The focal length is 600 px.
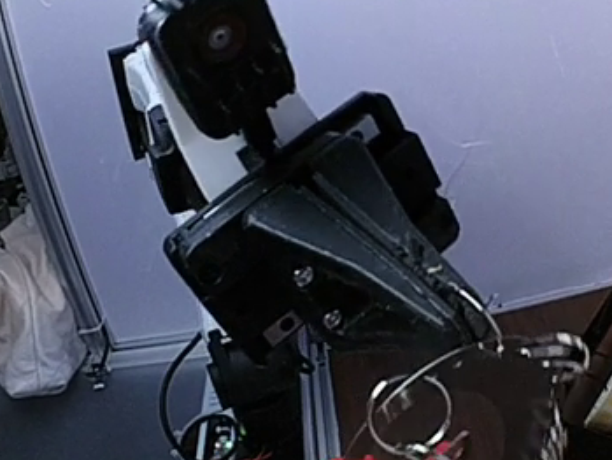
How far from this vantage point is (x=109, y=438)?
0.650 m

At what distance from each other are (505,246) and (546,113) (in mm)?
190

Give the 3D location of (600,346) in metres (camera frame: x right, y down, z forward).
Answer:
(0.337, 0.138, 0.621)

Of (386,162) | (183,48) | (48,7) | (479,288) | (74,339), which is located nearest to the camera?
(183,48)

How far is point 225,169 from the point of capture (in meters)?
0.210

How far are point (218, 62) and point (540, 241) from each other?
2.323 ft

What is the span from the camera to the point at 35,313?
70.5 cm

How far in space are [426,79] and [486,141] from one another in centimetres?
11.2

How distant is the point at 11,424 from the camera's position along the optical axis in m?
0.691

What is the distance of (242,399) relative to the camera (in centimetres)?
56.1

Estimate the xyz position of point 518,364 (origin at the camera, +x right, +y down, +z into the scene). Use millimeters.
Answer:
(54, 35, 145)

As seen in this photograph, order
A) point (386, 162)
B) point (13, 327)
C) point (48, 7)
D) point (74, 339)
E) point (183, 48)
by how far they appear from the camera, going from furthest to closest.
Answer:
point (74, 339)
point (13, 327)
point (48, 7)
point (386, 162)
point (183, 48)

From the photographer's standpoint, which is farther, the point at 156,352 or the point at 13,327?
the point at 156,352

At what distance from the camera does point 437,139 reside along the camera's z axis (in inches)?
28.16

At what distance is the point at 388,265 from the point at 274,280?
0.057 m

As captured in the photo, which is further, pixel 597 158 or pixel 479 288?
pixel 479 288

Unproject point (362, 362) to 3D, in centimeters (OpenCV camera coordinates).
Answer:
(6.7, 16.1, 71.0)

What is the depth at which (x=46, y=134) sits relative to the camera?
68.8 cm

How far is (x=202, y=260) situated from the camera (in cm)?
19.2

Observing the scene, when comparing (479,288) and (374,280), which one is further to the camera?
(479,288)

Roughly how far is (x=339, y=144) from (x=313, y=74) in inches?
19.88

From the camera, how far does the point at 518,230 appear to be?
2.524ft

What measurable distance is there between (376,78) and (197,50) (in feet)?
1.796
